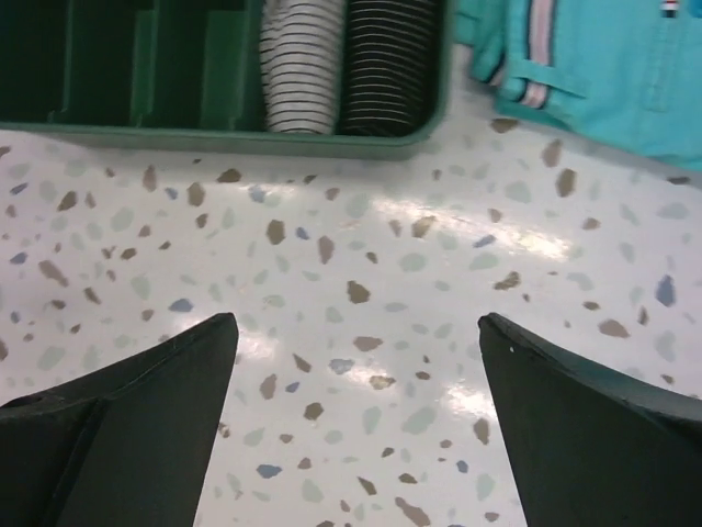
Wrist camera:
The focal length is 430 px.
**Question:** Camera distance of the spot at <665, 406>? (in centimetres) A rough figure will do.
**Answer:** 7 cm

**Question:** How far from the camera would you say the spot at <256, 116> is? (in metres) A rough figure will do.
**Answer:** 0.30 m

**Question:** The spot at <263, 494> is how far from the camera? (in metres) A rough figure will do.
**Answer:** 0.34 m

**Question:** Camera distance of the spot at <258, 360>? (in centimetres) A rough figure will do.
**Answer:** 33 cm

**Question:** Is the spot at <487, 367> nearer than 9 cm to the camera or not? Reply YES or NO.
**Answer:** NO

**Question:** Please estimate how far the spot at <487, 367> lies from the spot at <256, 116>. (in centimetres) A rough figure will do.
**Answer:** 24 cm

